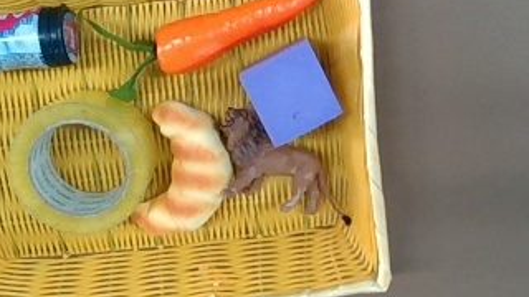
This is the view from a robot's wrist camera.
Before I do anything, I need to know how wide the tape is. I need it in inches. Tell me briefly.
Somewhere near 4.4 inches.
